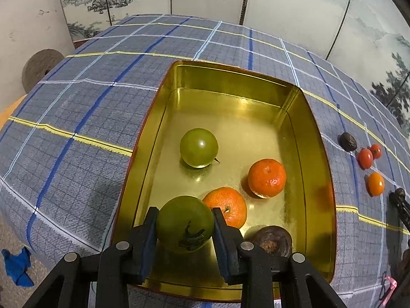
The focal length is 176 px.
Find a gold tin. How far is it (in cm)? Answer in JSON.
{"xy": [318, 155], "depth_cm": 14.5}
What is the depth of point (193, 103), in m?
0.219
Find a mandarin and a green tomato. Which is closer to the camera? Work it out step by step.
Mandarin: at (226, 207), depth ≈ 12.8 cm
Green tomato: at (185, 223), depth ≈ 9.4 cm
Comparison: 9.4 < 12.8
Answer: green tomato
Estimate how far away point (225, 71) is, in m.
0.196
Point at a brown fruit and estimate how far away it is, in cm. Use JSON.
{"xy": [273, 240], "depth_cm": 12.0}
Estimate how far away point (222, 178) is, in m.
0.173
